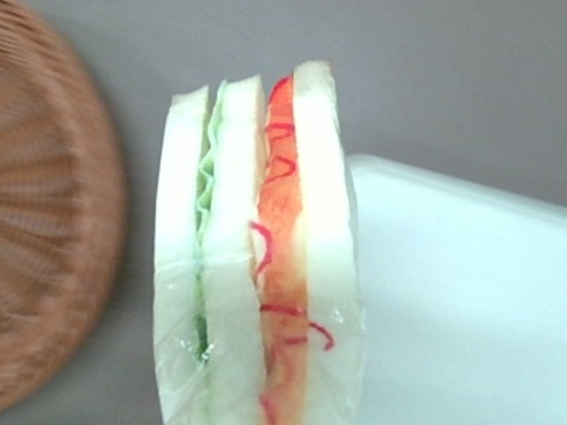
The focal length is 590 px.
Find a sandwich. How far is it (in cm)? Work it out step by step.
Position in the image: (260, 329)
Opposite edges: (155, 339), (362, 328)
Span in the image = sqrt((362 - 155)^2 + (339 - 328)^2) = 207 px
Actual span: about 4.5 cm
Distance from the camera = focal length * actual span / span in the image = 590 * 4.5 / 207 = 12.8 cm
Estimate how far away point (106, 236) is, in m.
0.355
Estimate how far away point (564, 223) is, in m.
0.417
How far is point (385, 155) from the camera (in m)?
0.409
